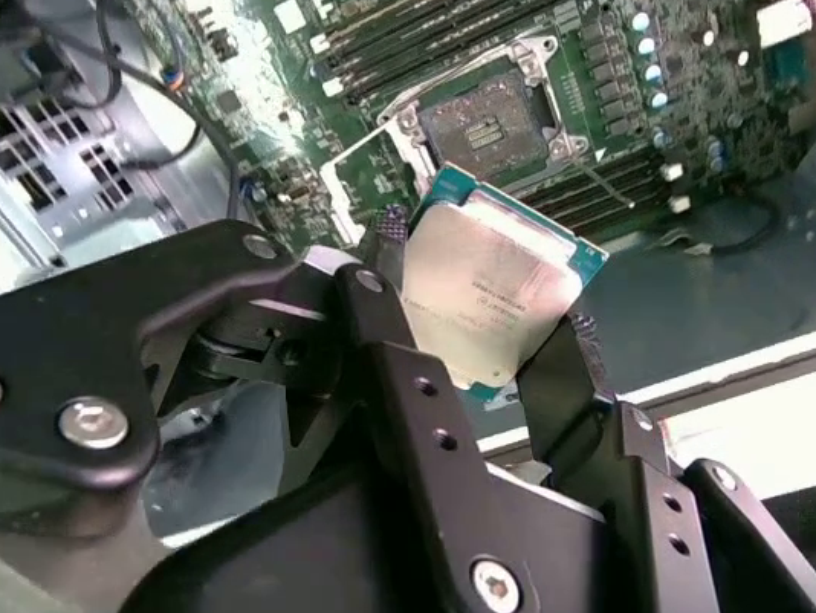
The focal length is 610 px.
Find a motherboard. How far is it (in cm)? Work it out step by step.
Position in the image: (618, 100)
Edge pixels: (205, 112), (807, 112)
Apparent size = 807 - 205 = 602 px
Real size ≈ 31.6 cm
Depth = focal length · real size / apparent size = 610 · 31.6 / 602 = 32.0 cm
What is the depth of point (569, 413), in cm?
13.3
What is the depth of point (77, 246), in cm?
29.1
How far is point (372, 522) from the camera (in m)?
0.071
